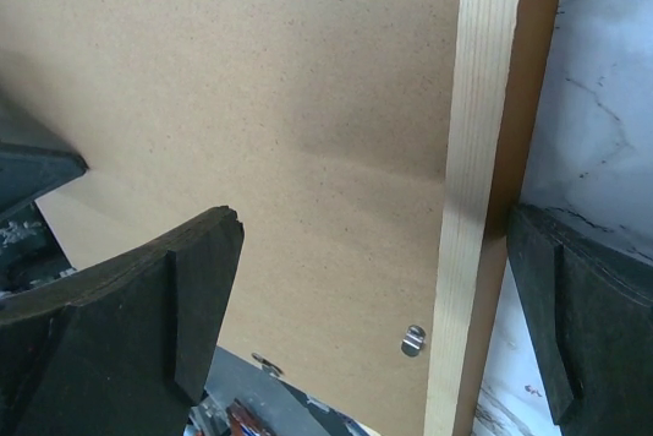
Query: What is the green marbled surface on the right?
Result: The marbled surface on the right is white with grey veins, not green.
Query: How much further along its pointing direction must the tool tip go to reach the level of the board at pixel 242,41 (mm)? A rough figure will do. Digits only.
Result: 53
Query: how far left or right do the fingers have to go to be in line with the board at pixel 242,41
Report lengths in mm. A rough figure will do. Digits only. Count left as positive.
Result: +44
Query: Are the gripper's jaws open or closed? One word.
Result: Open
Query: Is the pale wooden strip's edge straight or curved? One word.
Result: Straight
